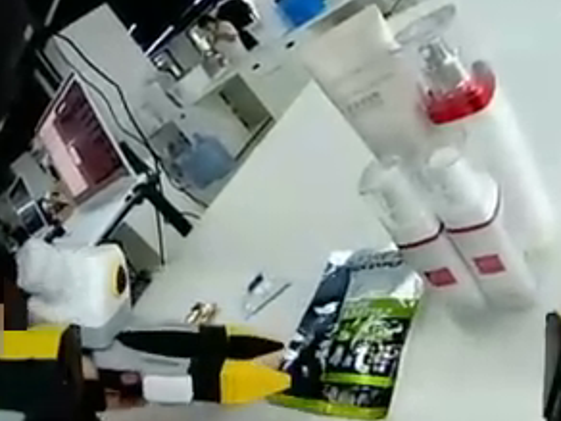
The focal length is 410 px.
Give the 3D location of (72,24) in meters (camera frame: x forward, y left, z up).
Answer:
(3.913, 2.502, 2.058)

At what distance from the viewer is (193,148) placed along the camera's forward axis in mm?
3631

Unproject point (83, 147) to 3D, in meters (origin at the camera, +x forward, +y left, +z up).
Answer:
(0.754, 0.406, 0.116)

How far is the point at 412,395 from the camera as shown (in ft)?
0.726

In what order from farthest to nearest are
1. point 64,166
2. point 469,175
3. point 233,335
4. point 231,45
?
point 231,45 > point 64,166 > point 233,335 > point 469,175

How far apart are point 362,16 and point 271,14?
2942mm

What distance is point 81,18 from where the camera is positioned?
12.996ft

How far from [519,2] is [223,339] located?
656mm

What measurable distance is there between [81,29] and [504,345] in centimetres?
496.0

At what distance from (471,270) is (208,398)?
7.23 inches

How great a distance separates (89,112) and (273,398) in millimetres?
604

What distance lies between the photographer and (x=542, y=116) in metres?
0.309

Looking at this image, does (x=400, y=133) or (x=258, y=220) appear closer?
(x=400, y=133)

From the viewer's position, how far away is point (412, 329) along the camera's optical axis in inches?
10.26

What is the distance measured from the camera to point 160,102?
3903mm

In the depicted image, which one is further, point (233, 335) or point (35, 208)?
point (35, 208)

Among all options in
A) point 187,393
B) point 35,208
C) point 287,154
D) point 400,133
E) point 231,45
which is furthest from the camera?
point 231,45

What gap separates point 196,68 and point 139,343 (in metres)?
3.844

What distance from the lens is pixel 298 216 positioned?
510mm

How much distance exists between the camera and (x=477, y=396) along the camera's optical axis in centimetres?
19.0

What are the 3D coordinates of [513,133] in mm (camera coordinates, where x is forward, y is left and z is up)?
(187, -124, 37)

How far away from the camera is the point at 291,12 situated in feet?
9.025

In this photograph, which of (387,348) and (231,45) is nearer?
(387,348)
